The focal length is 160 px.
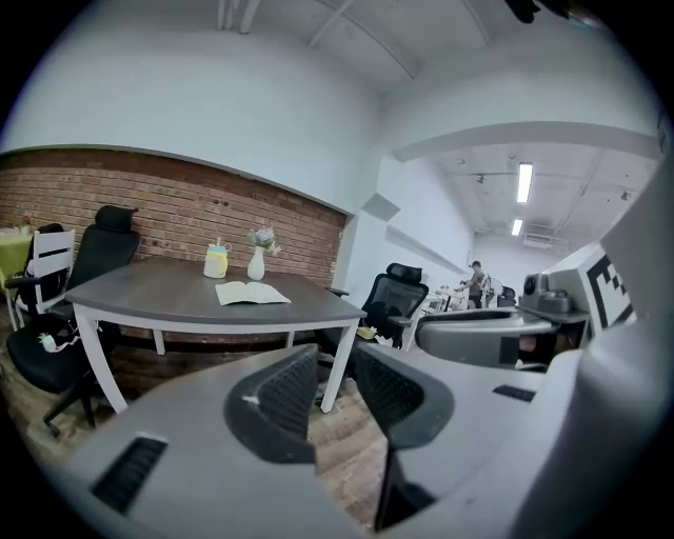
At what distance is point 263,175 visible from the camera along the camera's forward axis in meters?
0.927

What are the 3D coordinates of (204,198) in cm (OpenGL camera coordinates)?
(-89.6, 47.8, -83.6)

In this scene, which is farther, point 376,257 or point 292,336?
point 376,257

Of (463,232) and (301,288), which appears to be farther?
(463,232)

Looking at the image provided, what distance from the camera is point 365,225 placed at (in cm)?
146.8

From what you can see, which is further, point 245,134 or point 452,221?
point 452,221

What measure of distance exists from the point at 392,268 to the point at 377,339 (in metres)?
0.667

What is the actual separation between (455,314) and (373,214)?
1521 millimetres

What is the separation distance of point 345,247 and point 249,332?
1172 millimetres

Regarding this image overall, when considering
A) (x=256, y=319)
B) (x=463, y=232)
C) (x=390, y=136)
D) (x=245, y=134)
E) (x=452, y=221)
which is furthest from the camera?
(x=463, y=232)

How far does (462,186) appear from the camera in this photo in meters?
2.731

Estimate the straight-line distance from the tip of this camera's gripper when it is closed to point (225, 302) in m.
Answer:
0.544

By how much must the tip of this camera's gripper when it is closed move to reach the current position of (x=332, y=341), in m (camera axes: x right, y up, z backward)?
(-0.043, -0.417, -0.864)

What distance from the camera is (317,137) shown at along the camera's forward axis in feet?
3.506

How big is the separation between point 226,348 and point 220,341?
8.7 cm

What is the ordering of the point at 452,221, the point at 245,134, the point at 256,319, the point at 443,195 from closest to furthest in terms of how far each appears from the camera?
the point at 256,319
the point at 245,134
the point at 443,195
the point at 452,221

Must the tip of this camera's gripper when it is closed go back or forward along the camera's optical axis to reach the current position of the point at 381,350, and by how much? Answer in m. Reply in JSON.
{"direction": "back", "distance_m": 0.023}

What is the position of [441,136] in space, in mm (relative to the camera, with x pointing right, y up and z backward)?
(849, 1086, -929)

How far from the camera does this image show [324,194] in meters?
1.230

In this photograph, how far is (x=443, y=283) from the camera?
3513mm

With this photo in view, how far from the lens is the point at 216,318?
388mm

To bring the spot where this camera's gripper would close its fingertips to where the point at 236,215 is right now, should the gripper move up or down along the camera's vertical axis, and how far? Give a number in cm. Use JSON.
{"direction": "up", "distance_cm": 43.7}

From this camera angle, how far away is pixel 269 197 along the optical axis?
1.098 metres

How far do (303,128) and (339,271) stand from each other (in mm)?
1270

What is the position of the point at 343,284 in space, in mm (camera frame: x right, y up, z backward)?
(57, -146, -1458)

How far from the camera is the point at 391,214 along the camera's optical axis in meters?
1.533

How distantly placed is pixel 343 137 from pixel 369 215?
774mm
